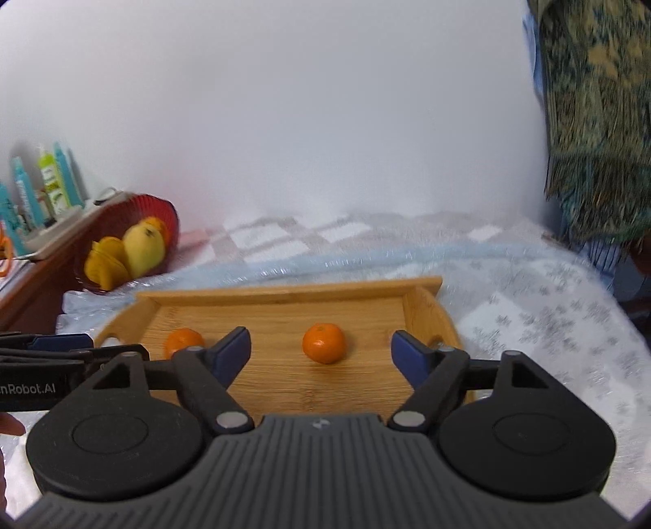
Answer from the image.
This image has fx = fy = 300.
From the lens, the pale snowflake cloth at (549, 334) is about 0.237 meters away.
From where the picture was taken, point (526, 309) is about 0.274 meters away.
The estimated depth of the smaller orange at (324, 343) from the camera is 0.238 meters.
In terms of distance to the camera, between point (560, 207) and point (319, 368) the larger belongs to point (560, 207).
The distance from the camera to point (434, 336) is 0.230 meters.
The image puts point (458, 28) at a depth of 0.374 meters.
